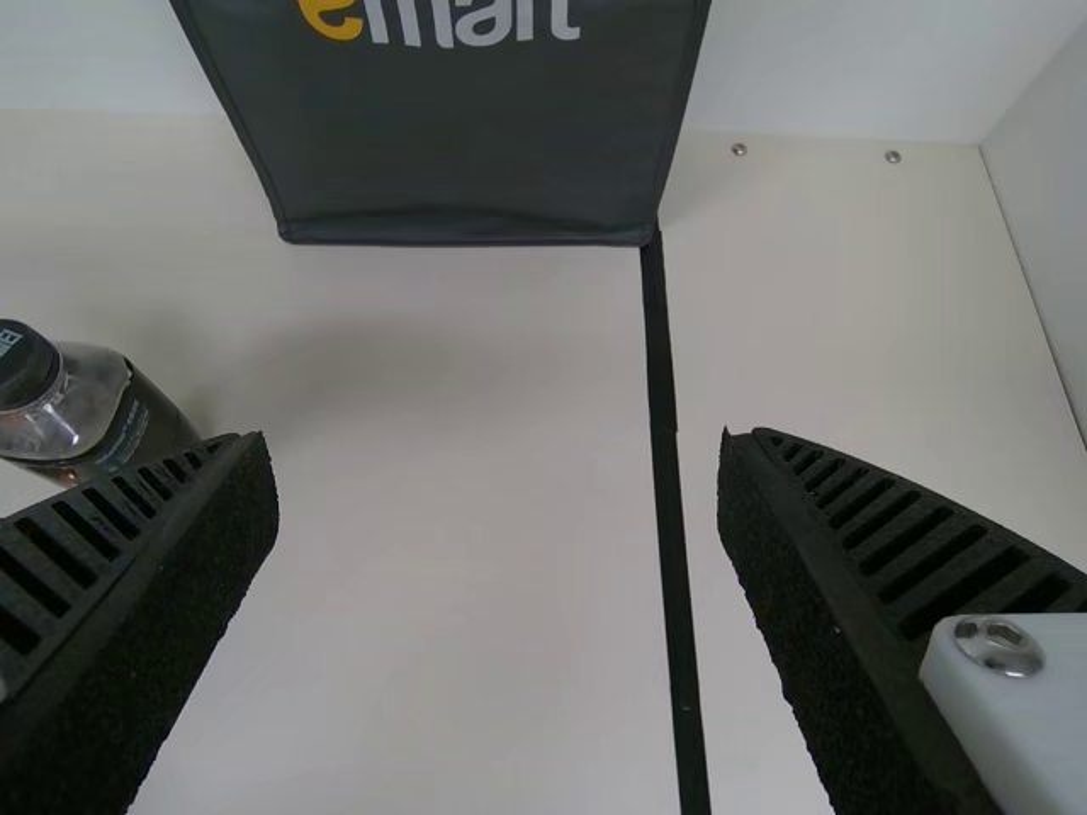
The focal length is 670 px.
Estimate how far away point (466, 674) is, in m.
0.397
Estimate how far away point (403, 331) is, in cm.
49.6
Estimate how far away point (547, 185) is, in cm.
47.6
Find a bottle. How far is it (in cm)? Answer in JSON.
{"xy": [80, 415], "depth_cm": 32.2}
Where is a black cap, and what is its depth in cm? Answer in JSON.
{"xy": [28, 355], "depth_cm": 29.6}
